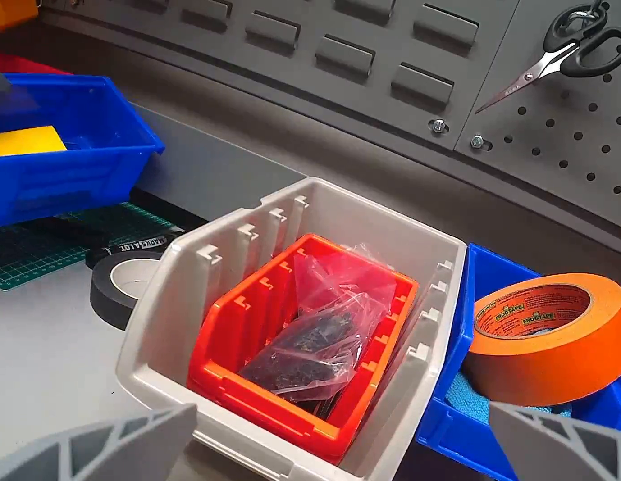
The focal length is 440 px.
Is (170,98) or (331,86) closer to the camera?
(331,86)

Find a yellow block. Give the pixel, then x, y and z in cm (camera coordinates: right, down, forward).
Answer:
(19, 141), at (-24.5, -8.6, 36.1)

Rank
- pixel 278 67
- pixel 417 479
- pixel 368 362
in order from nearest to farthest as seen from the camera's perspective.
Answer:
1. pixel 368 362
2. pixel 417 479
3. pixel 278 67

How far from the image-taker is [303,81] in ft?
1.35

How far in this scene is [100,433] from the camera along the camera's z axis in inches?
3.12

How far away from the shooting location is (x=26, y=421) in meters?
0.26

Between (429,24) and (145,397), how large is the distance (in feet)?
1.15

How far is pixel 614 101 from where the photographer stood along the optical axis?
12.77 inches

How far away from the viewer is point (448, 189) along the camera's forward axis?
397 mm

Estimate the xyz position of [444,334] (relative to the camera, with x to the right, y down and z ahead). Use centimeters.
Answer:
(7.0, 4.9, 22.2)

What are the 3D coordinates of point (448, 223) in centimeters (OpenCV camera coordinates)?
(12.8, -1.8, 40.4)

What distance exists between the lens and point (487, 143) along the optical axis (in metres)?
0.37

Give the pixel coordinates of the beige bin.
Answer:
[162,347]

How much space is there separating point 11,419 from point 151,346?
0.13 m

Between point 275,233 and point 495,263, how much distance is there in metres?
0.19

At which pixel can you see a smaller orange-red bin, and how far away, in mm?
[225, 367], 260 mm

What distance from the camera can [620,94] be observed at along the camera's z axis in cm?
32.1

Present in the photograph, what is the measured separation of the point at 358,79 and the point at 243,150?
0.12m

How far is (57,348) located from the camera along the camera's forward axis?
0.33m

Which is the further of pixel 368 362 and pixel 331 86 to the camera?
pixel 331 86
